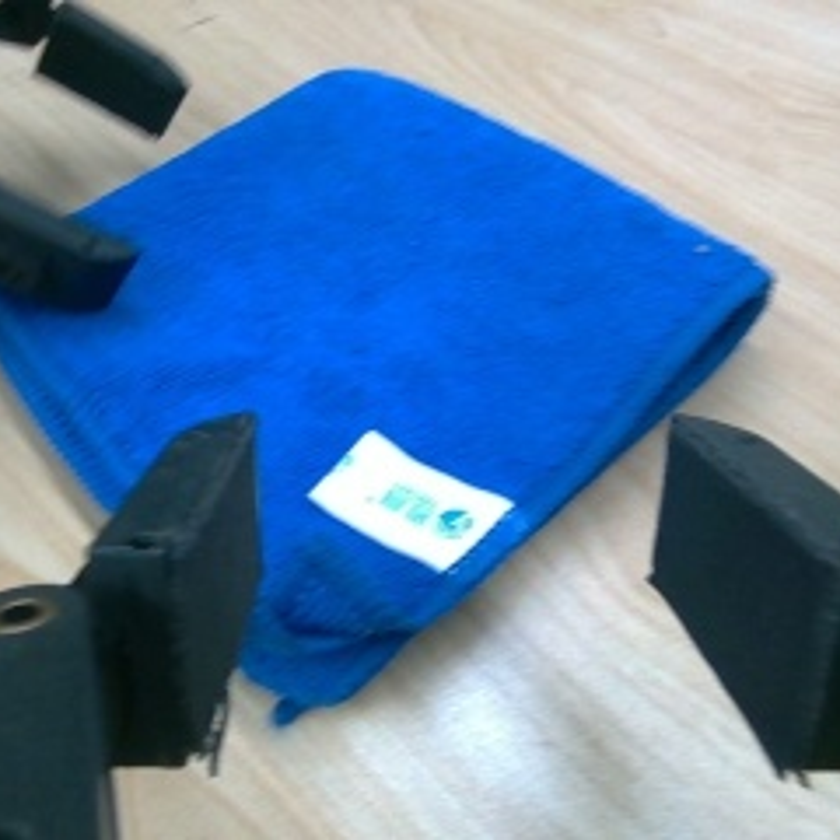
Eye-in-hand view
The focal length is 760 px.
- Find the distance between the blue fabric and the camera. Give it in millimetres. No need to be exact.
- 188 mm
- How long is the white tag physically in millimetres? No need to be exact.
- 33 mm
